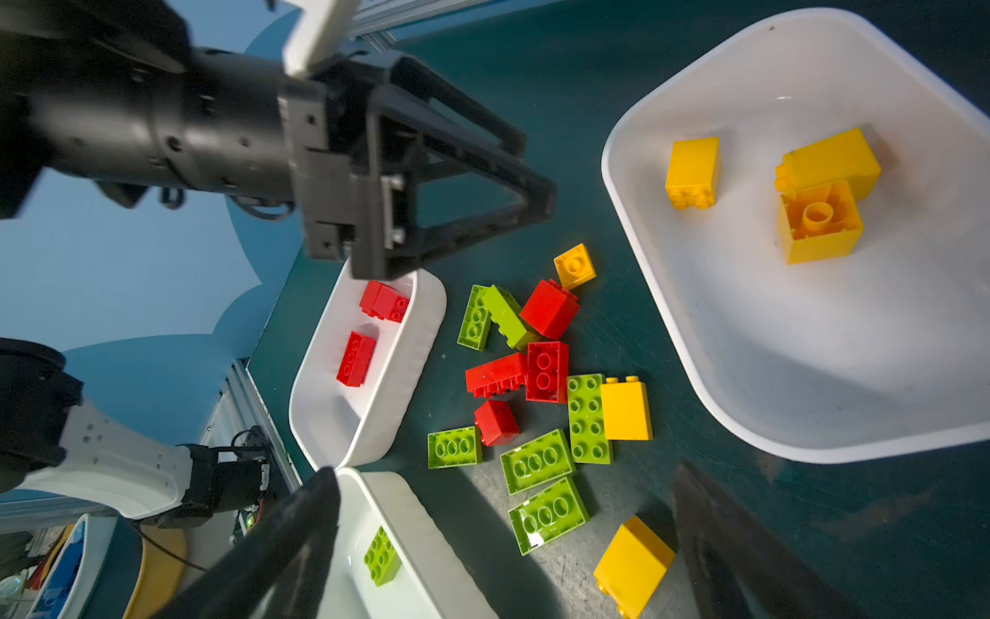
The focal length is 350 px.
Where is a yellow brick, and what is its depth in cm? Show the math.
Location: (624, 396)
Edge pixels: (602, 412), (647, 406)
Apparent size = sqrt((647 - 602)^2 + (412 - 406)^2) = 45 px
True size ≈ 3.3 cm
Distance from the camera = focal length * true size / apparent size = 350 * 3.3 / 45 = 25.7 cm
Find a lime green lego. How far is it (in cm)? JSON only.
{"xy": [551, 514], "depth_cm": 27.7}
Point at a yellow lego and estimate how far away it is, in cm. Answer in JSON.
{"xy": [637, 559], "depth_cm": 22.2}
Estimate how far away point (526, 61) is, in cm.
46.4
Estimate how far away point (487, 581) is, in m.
0.302
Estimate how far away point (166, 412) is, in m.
0.702
